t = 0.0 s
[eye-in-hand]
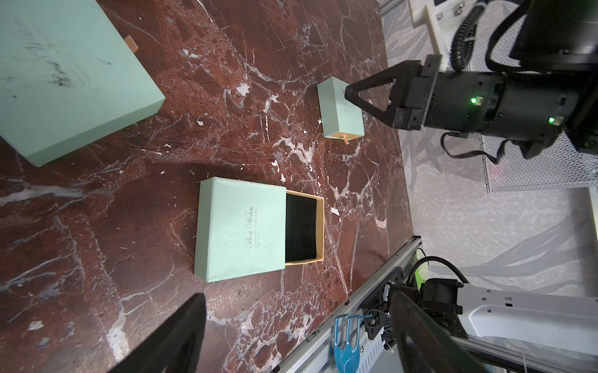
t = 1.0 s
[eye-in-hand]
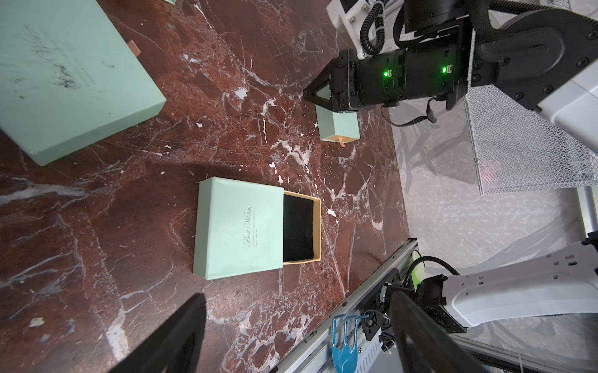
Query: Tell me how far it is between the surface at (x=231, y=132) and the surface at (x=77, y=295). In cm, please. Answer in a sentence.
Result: I'd say 19.5 cm.
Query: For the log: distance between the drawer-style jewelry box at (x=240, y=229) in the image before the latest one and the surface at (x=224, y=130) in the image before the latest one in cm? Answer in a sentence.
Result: I get 11.4 cm.
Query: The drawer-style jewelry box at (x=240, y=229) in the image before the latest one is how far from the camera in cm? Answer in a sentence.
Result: It's about 21.3 cm away.
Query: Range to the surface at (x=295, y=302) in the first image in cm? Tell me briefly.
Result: Approximately 29.9 cm.
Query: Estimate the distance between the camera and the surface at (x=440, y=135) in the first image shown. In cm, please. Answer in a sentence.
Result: I'd say 64.5 cm.
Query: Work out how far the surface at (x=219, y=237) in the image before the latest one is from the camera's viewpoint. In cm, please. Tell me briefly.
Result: Depth: 19.7 cm.
